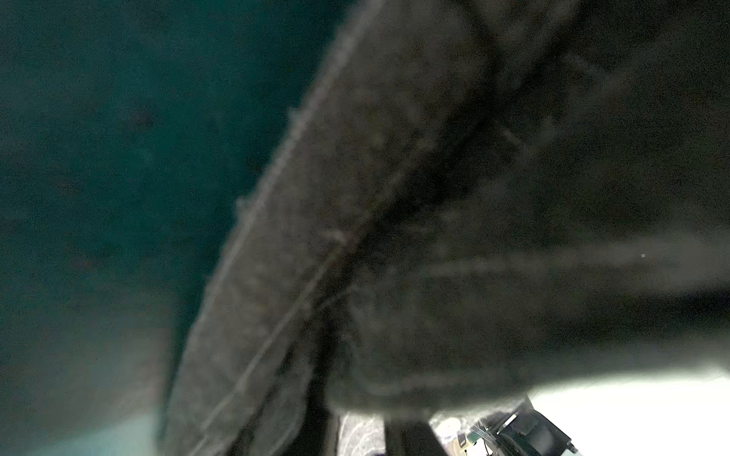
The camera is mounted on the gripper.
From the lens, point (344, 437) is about 135 mm away.
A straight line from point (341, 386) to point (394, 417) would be 13 mm long.
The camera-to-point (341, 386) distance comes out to 61 mm.
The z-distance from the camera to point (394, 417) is 55 mm.
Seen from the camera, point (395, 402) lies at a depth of 54 mm.
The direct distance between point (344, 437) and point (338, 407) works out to 98 mm.
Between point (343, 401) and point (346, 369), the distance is 7 mm.
